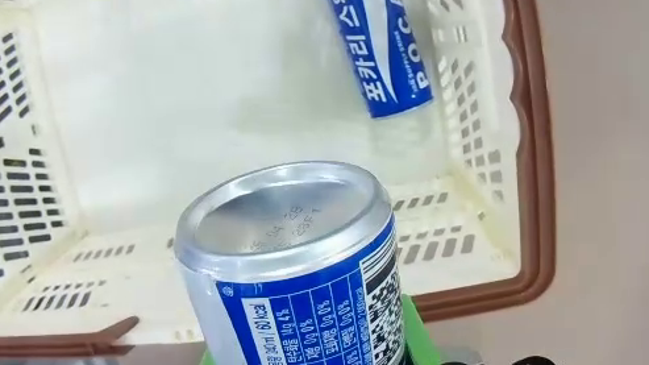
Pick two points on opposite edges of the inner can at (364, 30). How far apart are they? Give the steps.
Physical size: about 5.0 cm
Edges: (342, 39), (406, 14)
Size in pixels = sqrt((406 - 342)^2 + (39 - 14)^2) = 69 px
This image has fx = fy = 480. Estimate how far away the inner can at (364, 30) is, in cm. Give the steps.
Depth = focal length * physical size / size in pixels = 480 * 5.0 / 69 = 34.8 cm
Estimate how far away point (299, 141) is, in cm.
40.4
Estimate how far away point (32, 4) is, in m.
0.378
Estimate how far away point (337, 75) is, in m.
0.384
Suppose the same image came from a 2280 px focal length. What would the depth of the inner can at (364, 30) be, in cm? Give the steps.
Depth = focal length * physical size / size in pixels = 2280 * 5.0 / 69 = 165.2 cm
